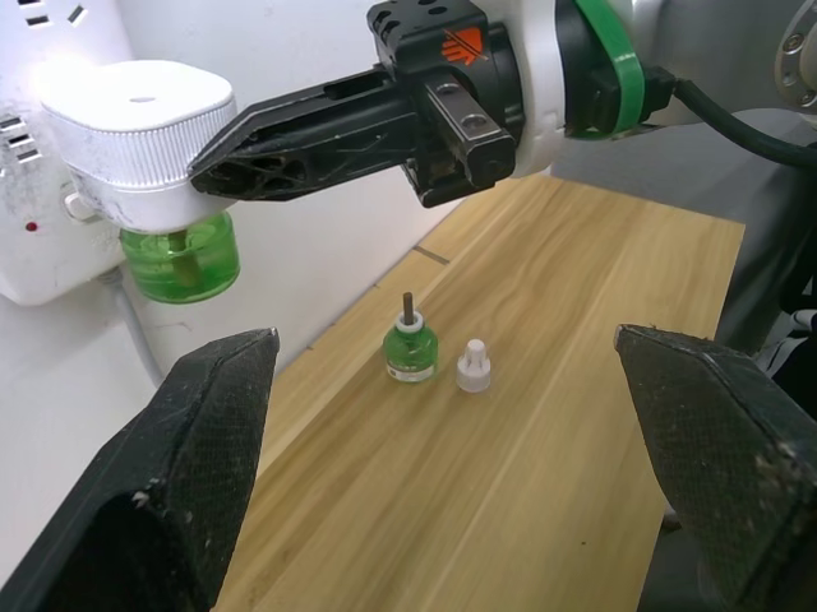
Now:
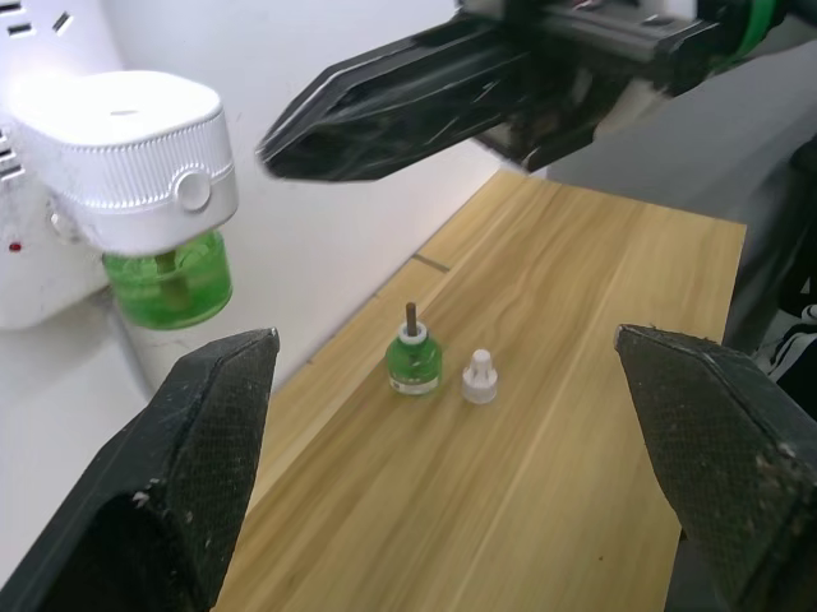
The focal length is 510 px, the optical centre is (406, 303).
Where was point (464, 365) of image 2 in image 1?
[459, 354]
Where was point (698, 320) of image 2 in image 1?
[693, 315]
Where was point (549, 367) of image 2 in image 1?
[543, 359]
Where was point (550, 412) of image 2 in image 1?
[542, 402]
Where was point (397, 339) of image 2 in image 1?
[394, 328]
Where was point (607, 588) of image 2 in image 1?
[587, 570]
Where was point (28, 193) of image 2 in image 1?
[44, 175]
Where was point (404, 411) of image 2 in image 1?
[399, 397]
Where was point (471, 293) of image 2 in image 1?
[470, 285]
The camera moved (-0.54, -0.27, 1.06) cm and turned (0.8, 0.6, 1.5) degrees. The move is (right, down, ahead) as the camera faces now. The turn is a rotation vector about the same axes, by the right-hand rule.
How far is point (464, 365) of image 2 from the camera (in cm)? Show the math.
Same point in image 1: (459, 354)
Lens distortion: small
Corrected for the turn = (459, 354) rotated by (-0.8, -0.6, -1.5) degrees = (455, 360)
Parallax in x = 455 - 464 = -9 px, too small to triangulate
Depth ≈ 41.7 cm
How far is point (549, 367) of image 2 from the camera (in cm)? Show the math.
Same point in image 1: (543, 359)
Lens distortion: small
Corrected for the turn = (543, 359) rotated by (-0.8, -0.6, -1.5) degrees = (539, 363)
Parallax in x = 539 - 549 = -10 px
Pixels from centre = 539 - 406 = 133 px
Depth = (focal length · move right - pixels from centre · move ahead) / parallax = (510 · (-0.54) - 133 · 1.06) / (-10) = (-275.4 - 140.98) / (-10) = -416.38 / (-10) = 41.6 cm
